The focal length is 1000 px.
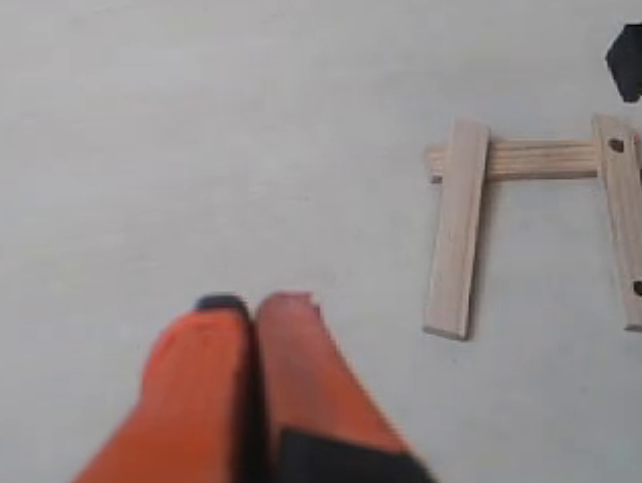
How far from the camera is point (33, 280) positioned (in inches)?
16.77

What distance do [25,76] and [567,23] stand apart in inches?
11.66

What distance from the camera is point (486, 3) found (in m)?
0.559

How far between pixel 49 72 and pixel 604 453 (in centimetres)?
30.2

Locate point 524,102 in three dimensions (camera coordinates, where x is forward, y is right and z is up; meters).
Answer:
(0.522, 0.105, 0.072)

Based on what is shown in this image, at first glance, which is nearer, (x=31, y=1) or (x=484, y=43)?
(x=31, y=1)

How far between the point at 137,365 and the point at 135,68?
0.160 metres

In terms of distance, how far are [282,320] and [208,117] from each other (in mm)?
385

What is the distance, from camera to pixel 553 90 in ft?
1.737

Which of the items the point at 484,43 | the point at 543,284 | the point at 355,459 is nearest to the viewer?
the point at 355,459

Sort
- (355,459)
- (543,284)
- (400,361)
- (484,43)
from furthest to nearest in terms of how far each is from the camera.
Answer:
1. (484,43)
2. (543,284)
3. (400,361)
4. (355,459)

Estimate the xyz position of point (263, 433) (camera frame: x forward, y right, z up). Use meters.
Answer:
(0.100, -0.006, -0.018)

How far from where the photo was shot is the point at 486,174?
48.7 centimetres

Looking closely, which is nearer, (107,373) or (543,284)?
(107,373)

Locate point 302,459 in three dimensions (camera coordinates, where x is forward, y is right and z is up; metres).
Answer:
(0.084, -0.002, -0.017)

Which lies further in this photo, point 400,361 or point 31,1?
point 31,1

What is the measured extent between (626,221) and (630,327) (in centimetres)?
5.6

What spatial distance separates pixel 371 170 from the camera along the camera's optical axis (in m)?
0.484

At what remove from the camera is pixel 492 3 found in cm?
56.0

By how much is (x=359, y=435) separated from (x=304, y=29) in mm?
458

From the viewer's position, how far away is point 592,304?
0.462 meters

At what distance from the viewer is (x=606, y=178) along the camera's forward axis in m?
0.500

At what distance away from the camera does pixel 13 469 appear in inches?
15.16
